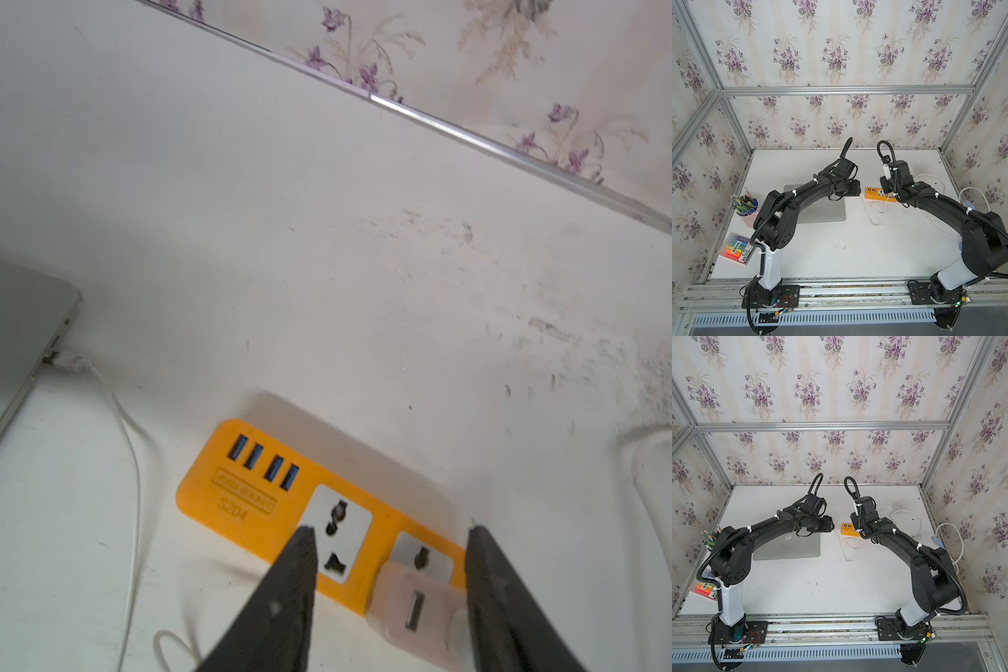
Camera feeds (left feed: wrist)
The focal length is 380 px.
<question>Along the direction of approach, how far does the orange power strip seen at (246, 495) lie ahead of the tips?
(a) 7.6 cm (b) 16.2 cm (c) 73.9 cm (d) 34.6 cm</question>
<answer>a</answer>
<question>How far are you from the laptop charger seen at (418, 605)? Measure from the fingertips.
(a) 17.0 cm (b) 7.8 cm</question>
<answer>b</answer>
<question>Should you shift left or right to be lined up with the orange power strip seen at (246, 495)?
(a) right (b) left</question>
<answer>b</answer>
